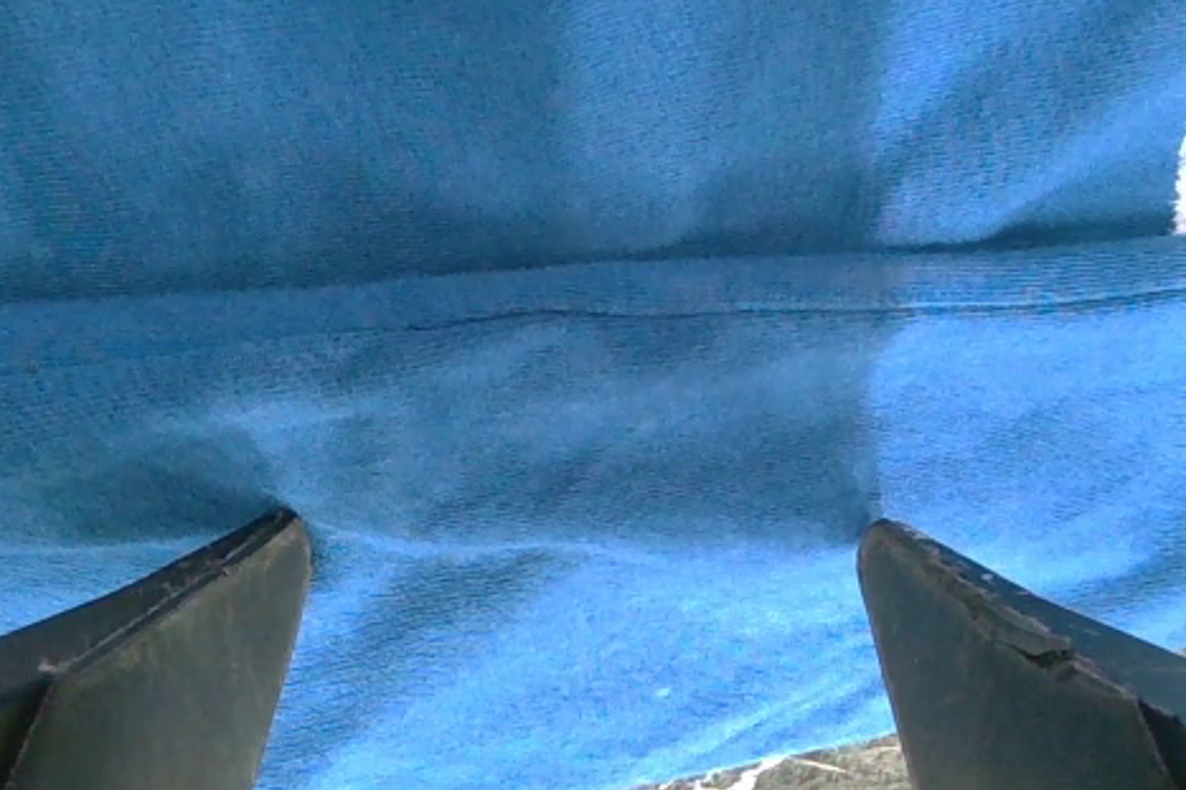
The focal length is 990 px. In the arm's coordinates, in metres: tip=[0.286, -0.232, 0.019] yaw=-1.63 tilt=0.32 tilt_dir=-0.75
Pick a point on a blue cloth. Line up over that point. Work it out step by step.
Blue cloth: pixel (600, 199)
Spot straight below the gripper: (577, 539)
Offset right in the picture ≈ 0.004 m
Offset up in the picture ≈ 0.051 m
Picture right, in the arm's axes = (cos(yaw), sin(yaw)) = (cos(-1.63), sin(-1.63)) = (-0.059, -0.998)
Picture up, in the arm's axes = (-sin(yaw), cos(yaw)) = (0.998, -0.059)
Move = offset right × picture right + offset up × picture up = 0.004 × (-0.059, -0.998) + 0.051 × (0.998, -0.059) = (0.051, -0.007) m
New position = tip + move = (0.286, -0.232) + (0.051, -0.007) = (0.337, -0.239) m
Distance to move = √(0.051² + (-0.007)²) = 0.051 m
Already lined up (within 0.02 m)? 0.051 ≥ 0.02, so no
